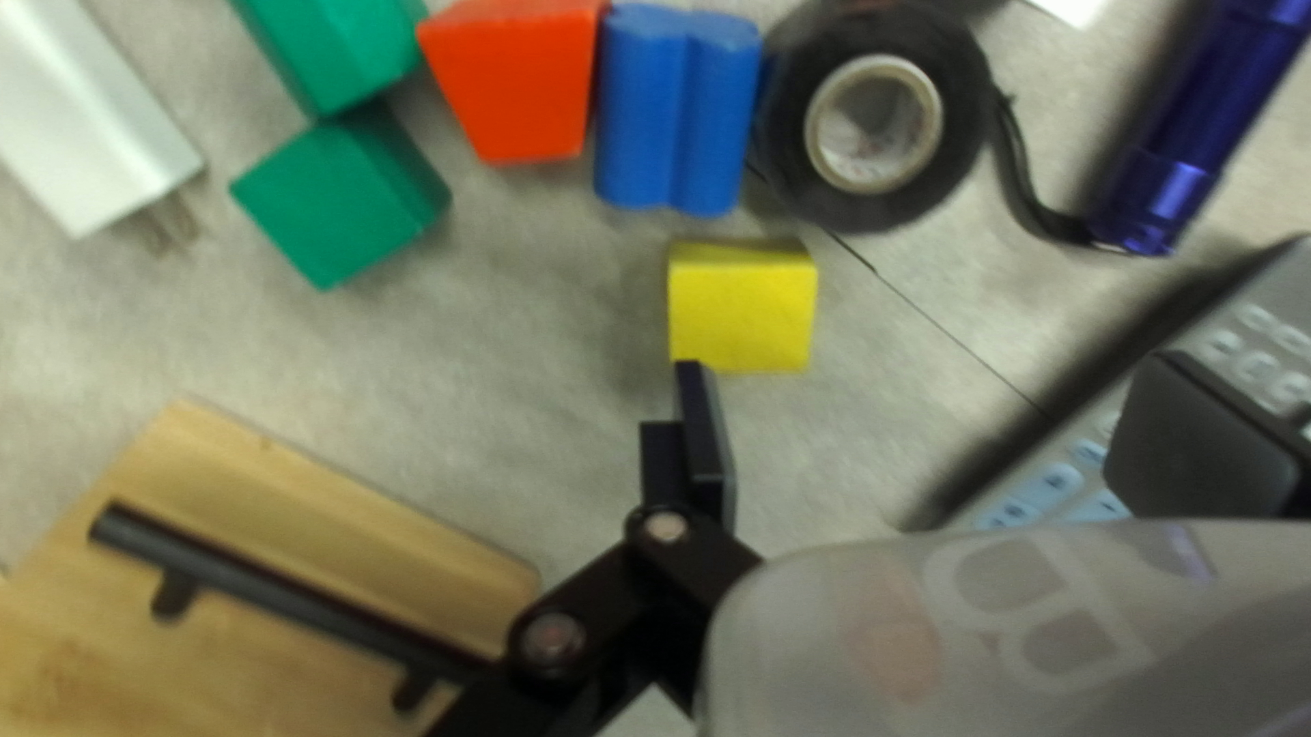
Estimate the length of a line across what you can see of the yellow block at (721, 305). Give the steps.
Real size ~ 4.0 cm
Edge pixels: (669, 307), (815, 304)
Size in pixels = sqrt((815 - 669)**2 + (307 - 304)**2) = 146 px
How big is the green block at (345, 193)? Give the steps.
Real size ~ 4.6 cm
Edge pixels: (277, 245), (412, 144)
Size in pixels = sqrt((412 - 277)**2 + (245 - 144)**2) = 169 px
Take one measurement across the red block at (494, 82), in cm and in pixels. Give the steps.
Real size ~ 3.4 cm
Edge pixels: (438, 82), (590, 82)
Size in pixels = 590 - 438 = 152 px
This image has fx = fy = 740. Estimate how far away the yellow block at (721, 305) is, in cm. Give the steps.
Depth = focal length * real size / size in pixels = 740 * 4.0 / 146 = 20.3 cm
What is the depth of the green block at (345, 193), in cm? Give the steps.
Depth = focal length * real size / size in pixels = 740 * 4.6 / 169 = 20.1 cm
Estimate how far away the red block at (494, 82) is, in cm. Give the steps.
Depth = focal length * real size / size in pixels = 740 * 3.4 / 152 = 16.6 cm
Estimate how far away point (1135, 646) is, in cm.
6.9
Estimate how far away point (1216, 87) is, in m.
0.18
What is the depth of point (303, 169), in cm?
19.1
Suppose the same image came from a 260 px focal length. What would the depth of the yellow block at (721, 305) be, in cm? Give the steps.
Depth = focal length * real size / size in pixels = 260 * 4.0 / 146 = 7.1 cm
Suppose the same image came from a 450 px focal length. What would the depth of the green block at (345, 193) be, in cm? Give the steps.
Depth = focal length * real size / size in pixels = 450 * 4.6 / 169 = 12.2 cm
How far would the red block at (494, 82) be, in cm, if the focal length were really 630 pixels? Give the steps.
Depth = focal length * real size / size in pixels = 630 * 3.4 / 152 = 14.1 cm
